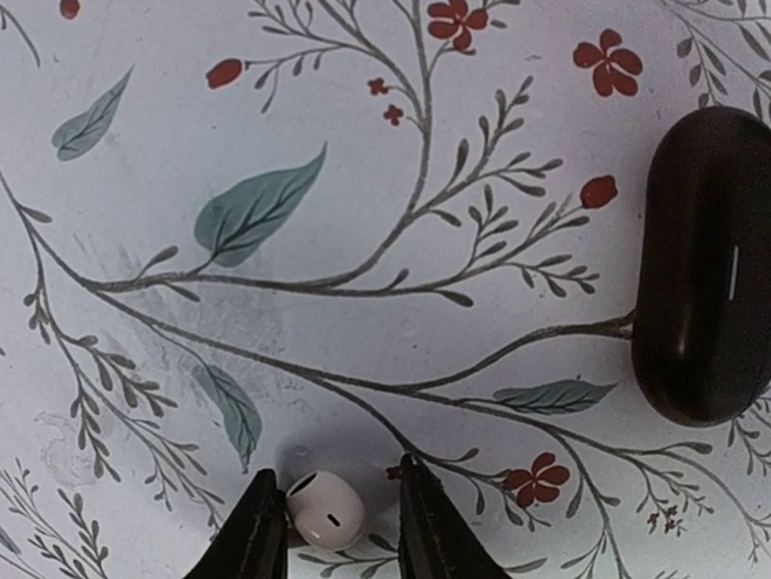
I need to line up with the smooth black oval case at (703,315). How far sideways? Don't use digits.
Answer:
Right seven centimetres
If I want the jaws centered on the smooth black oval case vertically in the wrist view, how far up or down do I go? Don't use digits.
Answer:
Up five centimetres
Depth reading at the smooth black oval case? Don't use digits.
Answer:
Seven centimetres
